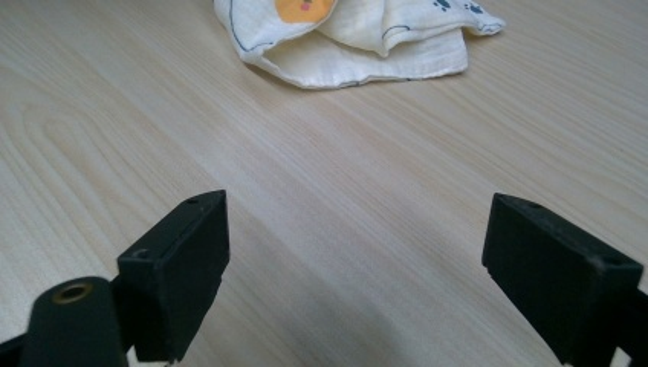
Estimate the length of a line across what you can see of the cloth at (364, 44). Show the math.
True size ~ 15.0 cm
Endpoints: (233, 44), (463, 44)
Apparent size = 463 - 233 = 230 px
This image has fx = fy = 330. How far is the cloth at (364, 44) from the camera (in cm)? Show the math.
Depth = focal length * true size / apparent size = 330 * 15.0 / 230 = 21.5 cm
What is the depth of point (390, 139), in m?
0.185
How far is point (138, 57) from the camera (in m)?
0.190
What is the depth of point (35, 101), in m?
0.165
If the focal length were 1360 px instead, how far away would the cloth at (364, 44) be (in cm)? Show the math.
Depth = focal length * true size / apparent size = 1360 * 15.0 / 230 = 88.7 cm
